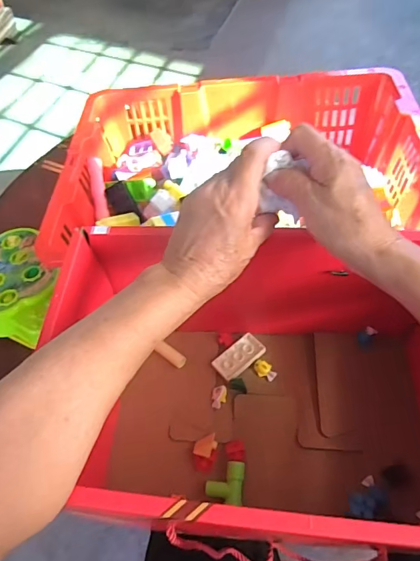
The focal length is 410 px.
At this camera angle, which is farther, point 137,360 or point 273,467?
point 273,467

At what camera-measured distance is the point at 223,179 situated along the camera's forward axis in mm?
308

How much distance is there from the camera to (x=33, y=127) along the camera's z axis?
82.16 inches

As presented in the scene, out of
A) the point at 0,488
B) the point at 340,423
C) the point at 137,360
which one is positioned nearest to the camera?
the point at 0,488

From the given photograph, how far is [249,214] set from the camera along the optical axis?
0.31 meters

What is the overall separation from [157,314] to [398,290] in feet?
0.54

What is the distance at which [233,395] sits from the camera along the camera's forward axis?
499 millimetres

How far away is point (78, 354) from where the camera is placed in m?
0.27

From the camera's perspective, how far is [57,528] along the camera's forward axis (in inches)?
35.78

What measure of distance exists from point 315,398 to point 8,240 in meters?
0.50

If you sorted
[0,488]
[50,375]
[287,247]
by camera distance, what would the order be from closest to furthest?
[0,488], [50,375], [287,247]

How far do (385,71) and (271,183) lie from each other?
17.92 inches

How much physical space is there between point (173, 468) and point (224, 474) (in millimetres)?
57

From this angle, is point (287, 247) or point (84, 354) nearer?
point (84, 354)

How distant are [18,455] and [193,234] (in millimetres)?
181

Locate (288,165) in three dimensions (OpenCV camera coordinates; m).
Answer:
(0.062, -0.090, 0.326)

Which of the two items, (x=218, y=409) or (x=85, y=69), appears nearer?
(x=218, y=409)

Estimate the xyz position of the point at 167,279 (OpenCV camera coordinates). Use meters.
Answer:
(-0.032, -0.001, 0.308)

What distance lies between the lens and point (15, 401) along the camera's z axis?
0.24 m

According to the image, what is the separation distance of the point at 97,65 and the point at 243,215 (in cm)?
270.1

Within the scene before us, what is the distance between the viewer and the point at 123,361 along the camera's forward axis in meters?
0.28

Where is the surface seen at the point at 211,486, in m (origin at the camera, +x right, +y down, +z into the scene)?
(0.002, 0.215, 0.432)

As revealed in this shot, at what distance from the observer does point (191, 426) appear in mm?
489
